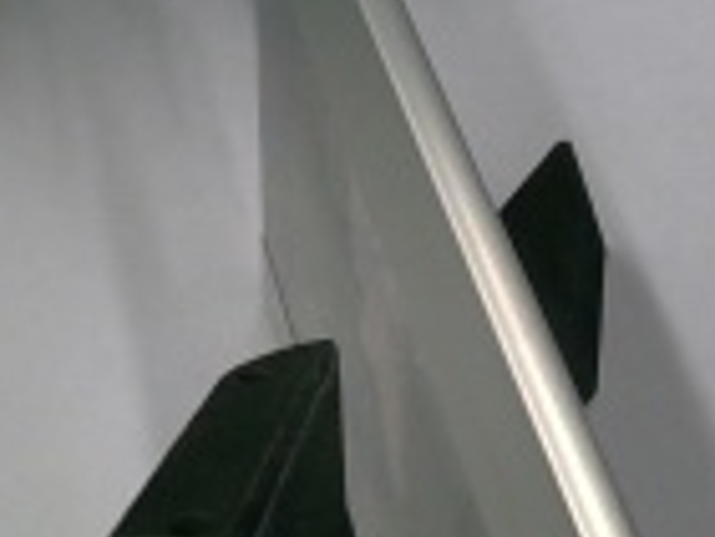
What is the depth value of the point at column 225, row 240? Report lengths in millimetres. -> It's about 325 mm away.
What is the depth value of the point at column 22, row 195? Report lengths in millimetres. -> It's about 346 mm away.
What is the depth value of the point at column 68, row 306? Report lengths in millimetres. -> It's about 321 mm away.
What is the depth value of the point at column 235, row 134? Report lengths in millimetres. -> It's about 347 mm away.
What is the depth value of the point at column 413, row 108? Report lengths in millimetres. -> It's about 142 mm away.
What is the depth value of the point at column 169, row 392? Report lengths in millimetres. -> It's about 301 mm away.
